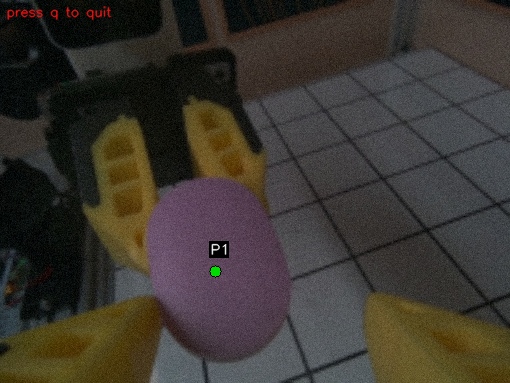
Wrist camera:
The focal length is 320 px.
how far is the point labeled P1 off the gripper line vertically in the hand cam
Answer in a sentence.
The up/down move of the end effector in its own frame that lines it up with the point labeled P1 is 1.4 cm up.

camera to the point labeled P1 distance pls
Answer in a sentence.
The point labeled P1 sits 8.8 cm from the camera.

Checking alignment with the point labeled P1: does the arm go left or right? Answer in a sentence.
In the photo, the point labeled P1 is found to the left of the gripper.

